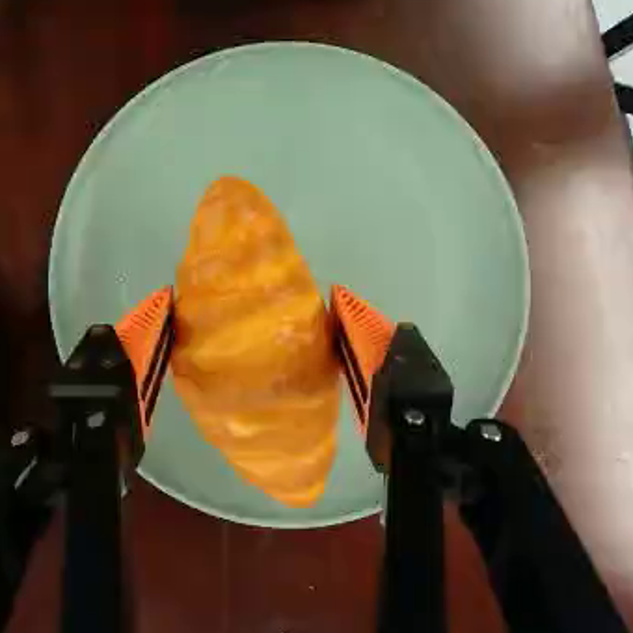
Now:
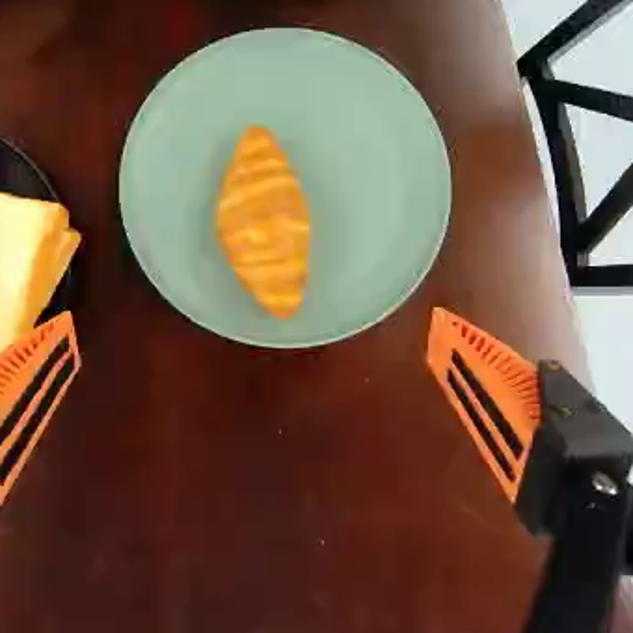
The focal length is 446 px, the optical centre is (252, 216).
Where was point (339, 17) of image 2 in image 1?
[366, 22]
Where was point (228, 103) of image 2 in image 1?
[205, 153]
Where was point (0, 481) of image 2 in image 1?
moved
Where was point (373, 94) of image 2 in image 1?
[415, 139]
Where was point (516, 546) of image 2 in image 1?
out of view
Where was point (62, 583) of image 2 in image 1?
out of view
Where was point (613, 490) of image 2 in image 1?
on the gripper
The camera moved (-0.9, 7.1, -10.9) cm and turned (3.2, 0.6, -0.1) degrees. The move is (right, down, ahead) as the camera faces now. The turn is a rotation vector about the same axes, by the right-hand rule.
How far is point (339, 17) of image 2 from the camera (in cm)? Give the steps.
Same point in image 1: (366, 22)
Lens distortion: small
With the camera's turn undone = (366, 22) rotated by (-3.2, -0.6, 0.1) degrees = (359, 52)
Parallax in y = 52 - 17 = 35 px
Pixels from centre = 52 - 216 = -164 px
Depth = (focal length * move down - pixels from centre * move ahead) / parallax = (446 * 7.1 - (-164) * (-10.9)) / 35 = (3166.6 - 1787.6) / 35 = 1379 / 35 = 39.4 cm
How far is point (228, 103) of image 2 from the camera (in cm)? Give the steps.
Same point in image 1: (205, 153)
Lens distortion: small
With the camera's turn undone = (205, 153) rotated by (-3.2, -0.6, 0.1) degrees = (201, 178)
Parallax in y = 178 - 103 = 75 px
Pixels from centre = 178 - 216 = -38 px
Depth = (focal length * move down - pixels from centre * move ahead) / parallax = (446 * 7.1 - (-38) * (-10.9)) / 75 = (3166.6 - 414.2) / 75 = 2752.4 / 75 = 36.7 cm
